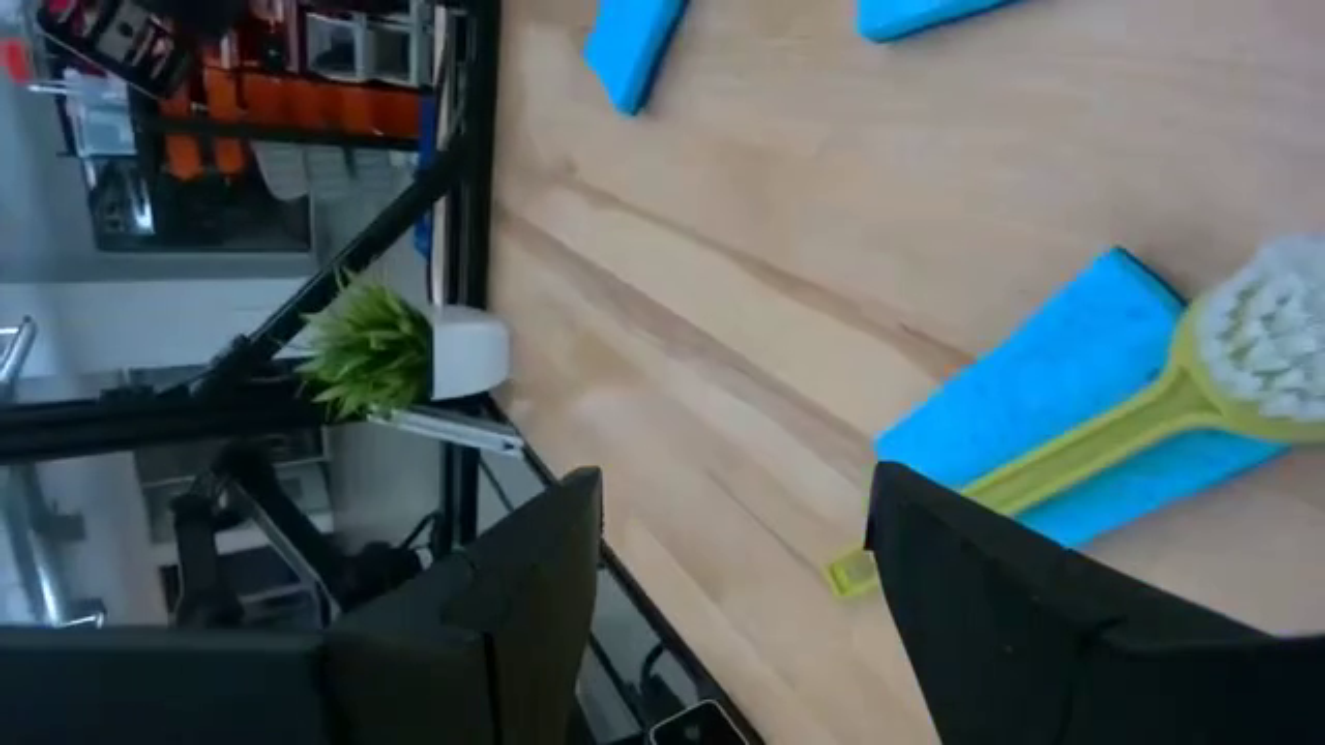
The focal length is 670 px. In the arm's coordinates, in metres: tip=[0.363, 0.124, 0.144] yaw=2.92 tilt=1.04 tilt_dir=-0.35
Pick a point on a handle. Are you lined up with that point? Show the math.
Handle: pixel (1170, 410)
Where the gripper would land, going straight down: (1129, 389)
Error right in the picture ≈ 0.014 m
Error up in the picture ≈ -0.001 m
Picture right, in the arm's axes = (cos(yaw), sin(yaw)) = (cos(2.92), sin(2.92)) = (-0.976, 0.220)
Picture up, in the arm's axes = (-sin(yaw), cos(yaw)) = (-0.220, -0.976)
Move = error right × picture right + error up × picture up = 0.014 × (-0.976, 0.220) + (-0.001) × (-0.220, -0.976) = (-0.013, 0.004) m
Target = tip + move = (0.363, 0.124) + (-0.013, 0.004) = (0.350, 0.128) m
Length of the move = √((-0.013)² + 0.004²) = 0.014 m
Lined up (within 0.02 m)? 0.014 < 0.02, so yes
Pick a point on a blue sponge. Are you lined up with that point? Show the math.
Blue sponge: pixel (1083, 354)
Where the gripper would land, going straight down: (1129, 389)
Error right in the picture ≈ -0.013 m
Error up in the picture ≈ 0.006 m
Picture right, in the arm's axes = (cos(yaw), sin(yaw)) = (cos(2.92), sin(2.92)) = (-0.976, 0.220)
Picture up, in the arm's axes = (-sin(yaw), cos(yaw)) = (-0.220, -0.976)
Move = error right × picture right + error up × picture up = -0.013 × (-0.976, 0.220) + 0.006 × (-0.220, -0.976) = (0.011, -0.009) m
Target = tip + move = (0.363, 0.124) + (0.011, -0.009) = (0.374, 0.115) m
Length of the move = √(0.011² + (-0.009)²) = 0.014 m
Lined up (within 0.02 m)? 0.014 < 0.02, so yes
